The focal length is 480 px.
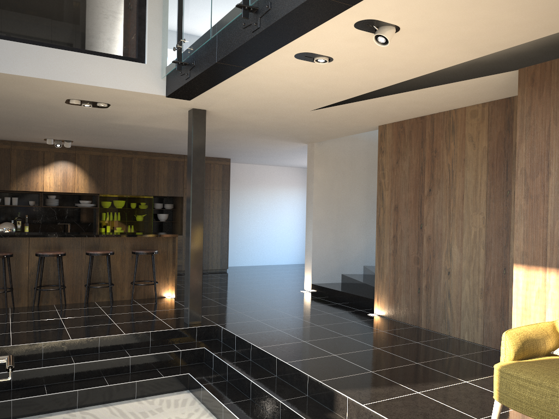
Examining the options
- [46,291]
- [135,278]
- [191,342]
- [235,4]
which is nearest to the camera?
[235,4]

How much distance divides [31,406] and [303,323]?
315 cm

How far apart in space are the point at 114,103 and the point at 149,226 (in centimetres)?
554

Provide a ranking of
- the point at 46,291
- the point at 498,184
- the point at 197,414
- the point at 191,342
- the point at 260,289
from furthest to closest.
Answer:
1. the point at 260,289
2. the point at 46,291
3. the point at 191,342
4. the point at 498,184
5. the point at 197,414

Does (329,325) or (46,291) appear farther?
(46,291)

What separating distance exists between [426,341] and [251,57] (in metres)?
3.65

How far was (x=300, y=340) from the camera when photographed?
541cm

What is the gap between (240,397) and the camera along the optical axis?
4.64 metres

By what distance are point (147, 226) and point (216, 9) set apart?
7729mm

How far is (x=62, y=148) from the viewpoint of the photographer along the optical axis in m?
9.75

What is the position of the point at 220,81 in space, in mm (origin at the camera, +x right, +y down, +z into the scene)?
(-572, -1304, 4671)

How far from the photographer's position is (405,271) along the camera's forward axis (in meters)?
6.40

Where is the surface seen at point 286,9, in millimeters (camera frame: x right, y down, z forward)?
(47, -1315, 3072)

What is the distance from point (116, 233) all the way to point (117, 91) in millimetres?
3112

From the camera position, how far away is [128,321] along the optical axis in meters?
6.12

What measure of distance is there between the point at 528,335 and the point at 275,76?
300cm

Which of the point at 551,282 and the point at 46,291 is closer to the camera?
the point at 551,282

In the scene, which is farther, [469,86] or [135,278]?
[135,278]

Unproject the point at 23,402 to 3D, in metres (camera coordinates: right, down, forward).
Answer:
(-2.38, 1.74, 4.51)

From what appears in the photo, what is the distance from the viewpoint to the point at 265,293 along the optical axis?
27.9 feet

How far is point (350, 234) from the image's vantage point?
29.4 feet

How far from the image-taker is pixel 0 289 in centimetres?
675

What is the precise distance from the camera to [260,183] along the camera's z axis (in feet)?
42.5
